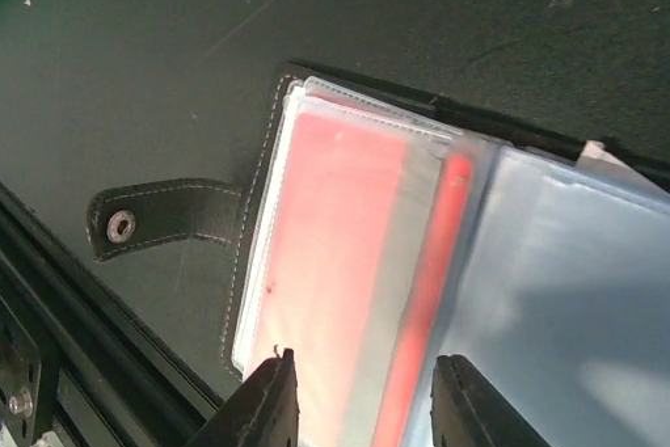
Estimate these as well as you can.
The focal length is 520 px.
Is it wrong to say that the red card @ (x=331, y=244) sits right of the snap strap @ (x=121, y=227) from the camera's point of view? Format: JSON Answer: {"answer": "no"}
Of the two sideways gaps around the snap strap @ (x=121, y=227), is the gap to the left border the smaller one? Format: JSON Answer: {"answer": "yes"}
